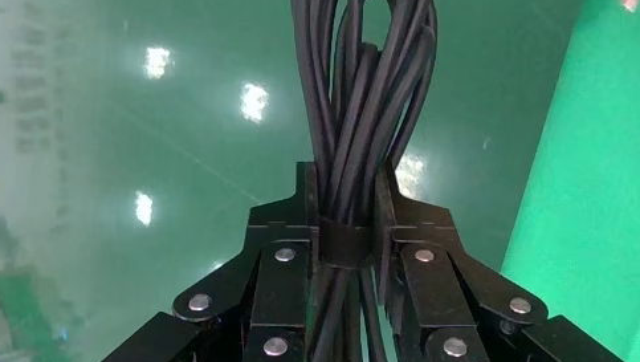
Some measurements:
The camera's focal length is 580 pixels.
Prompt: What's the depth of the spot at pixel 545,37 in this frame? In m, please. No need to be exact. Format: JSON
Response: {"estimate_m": 0.46}

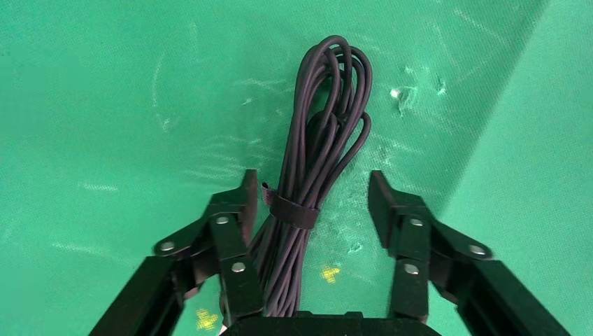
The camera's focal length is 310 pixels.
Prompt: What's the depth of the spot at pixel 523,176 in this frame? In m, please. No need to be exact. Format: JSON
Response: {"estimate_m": 0.18}

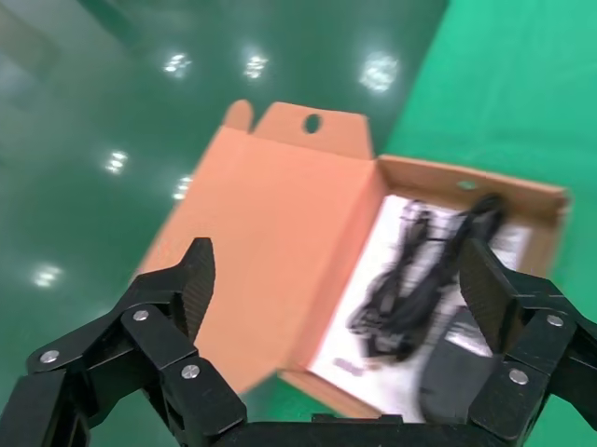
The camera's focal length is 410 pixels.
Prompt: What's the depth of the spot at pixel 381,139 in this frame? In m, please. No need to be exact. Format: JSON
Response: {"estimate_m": 0.46}

